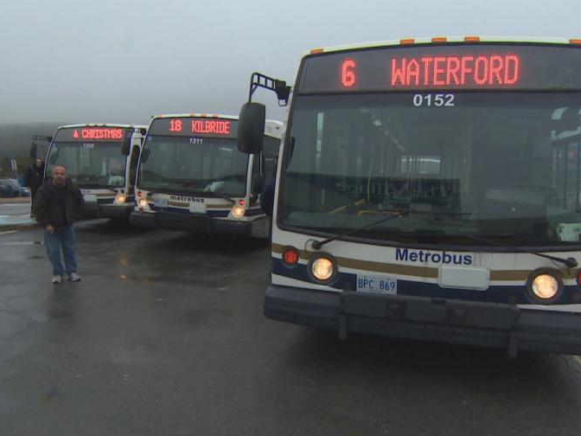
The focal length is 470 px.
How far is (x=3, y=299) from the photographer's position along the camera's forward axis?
244 inches

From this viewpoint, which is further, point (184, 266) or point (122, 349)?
point (184, 266)

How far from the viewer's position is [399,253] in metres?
3.62

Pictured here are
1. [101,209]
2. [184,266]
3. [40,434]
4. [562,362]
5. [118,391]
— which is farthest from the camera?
[101,209]

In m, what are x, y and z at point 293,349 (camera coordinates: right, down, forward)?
(0.03, 1.26, 4.53)

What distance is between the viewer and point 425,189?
3.62 meters

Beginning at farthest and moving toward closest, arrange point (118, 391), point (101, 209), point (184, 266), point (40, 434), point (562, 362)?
point (101, 209), point (184, 266), point (562, 362), point (118, 391), point (40, 434)

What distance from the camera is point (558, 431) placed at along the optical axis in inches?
124

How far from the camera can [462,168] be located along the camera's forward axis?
3.54 metres

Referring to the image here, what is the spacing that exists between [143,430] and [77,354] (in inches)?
63.5

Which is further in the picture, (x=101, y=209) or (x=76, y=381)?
(x=101, y=209)

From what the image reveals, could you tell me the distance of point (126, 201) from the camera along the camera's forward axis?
12.0 meters

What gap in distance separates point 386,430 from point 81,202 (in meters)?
5.83

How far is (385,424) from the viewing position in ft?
10.6

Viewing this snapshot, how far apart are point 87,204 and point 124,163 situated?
1.43m

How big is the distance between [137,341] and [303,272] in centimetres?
198

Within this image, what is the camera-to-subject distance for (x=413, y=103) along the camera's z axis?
12.2 feet

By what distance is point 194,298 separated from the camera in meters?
6.47

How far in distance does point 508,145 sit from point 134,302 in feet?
15.8

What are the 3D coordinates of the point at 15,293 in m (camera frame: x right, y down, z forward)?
(-3.70, 1.02, 6.48)

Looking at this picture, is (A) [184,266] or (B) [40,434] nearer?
(B) [40,434]

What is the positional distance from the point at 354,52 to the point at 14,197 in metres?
40.5

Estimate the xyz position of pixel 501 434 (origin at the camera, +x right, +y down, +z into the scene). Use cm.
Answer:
(142, 145, 312)
